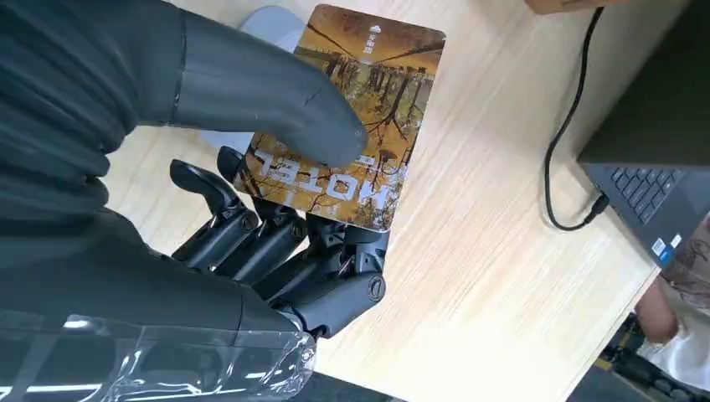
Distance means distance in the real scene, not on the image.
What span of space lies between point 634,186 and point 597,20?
0.574 ft

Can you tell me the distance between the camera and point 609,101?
1.126ft

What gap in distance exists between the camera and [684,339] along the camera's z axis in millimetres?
700

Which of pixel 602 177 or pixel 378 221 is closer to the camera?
pixel 378 221

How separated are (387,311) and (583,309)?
28.5 centimetres

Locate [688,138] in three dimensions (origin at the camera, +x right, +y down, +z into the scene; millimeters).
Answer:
(234, -46, 252)

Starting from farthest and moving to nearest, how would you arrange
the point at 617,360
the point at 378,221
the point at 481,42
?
1. the point at 617,360
2. the point at 481,42
3. the point at 378,221

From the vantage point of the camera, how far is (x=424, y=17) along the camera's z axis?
249 mm

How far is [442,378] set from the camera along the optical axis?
1.237ft

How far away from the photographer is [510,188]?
328 millimetres

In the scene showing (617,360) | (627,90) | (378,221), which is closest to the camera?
(378,221)

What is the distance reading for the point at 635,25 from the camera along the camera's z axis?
1.069 feet

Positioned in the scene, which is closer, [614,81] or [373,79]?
[373,79]

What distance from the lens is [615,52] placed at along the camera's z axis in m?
0.326

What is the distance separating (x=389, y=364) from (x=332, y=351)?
65 mm

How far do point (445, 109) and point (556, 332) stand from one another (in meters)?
0.328

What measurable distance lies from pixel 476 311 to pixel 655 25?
1.049ft

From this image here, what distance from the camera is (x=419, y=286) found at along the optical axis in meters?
0.322

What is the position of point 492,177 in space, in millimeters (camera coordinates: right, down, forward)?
(120, -23, 316)

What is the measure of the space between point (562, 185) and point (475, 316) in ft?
0.511

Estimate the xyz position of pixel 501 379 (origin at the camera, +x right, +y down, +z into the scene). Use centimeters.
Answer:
(17.2, 20.6, 42.2)

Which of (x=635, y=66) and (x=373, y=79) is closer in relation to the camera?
(x=373, y=79)

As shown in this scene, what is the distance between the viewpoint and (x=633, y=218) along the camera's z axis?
1.285 ft
